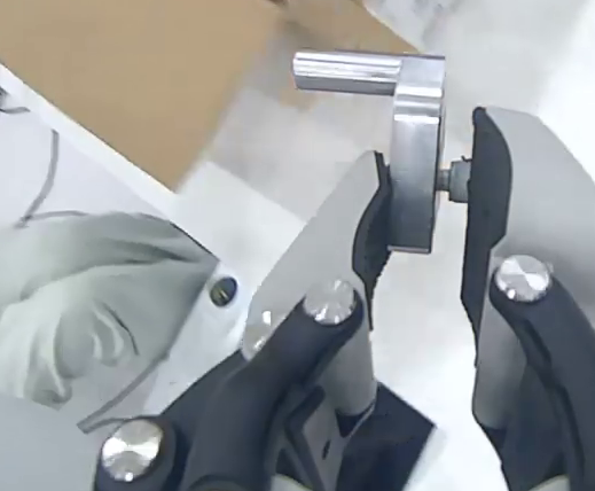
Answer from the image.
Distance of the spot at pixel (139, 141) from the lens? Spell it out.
three hundred fifty-one millimetres
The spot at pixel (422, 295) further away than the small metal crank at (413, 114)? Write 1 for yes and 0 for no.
1
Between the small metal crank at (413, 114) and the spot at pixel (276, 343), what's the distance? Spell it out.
sixty-one millimetres
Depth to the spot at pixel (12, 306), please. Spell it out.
nine hundred eleven millimetres
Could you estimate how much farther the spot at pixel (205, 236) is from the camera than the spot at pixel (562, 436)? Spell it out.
four hundred ninety-five millimetres
